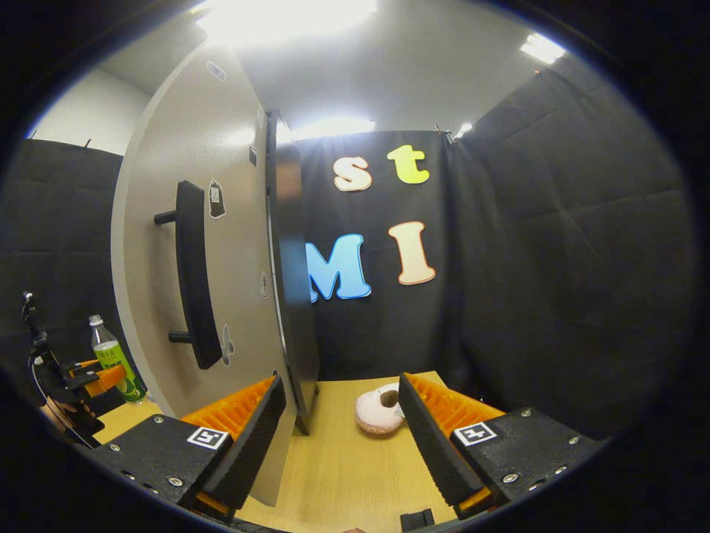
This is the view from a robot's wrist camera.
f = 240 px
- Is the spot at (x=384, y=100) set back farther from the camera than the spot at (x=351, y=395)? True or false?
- True.
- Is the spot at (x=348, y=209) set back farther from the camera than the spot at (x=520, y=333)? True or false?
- True.
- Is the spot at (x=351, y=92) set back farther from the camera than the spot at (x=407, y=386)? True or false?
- True.
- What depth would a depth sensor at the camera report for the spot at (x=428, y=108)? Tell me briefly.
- The depth is 1887 mm.
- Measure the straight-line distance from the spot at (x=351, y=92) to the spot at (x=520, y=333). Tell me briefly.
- Just about 2442 mm.
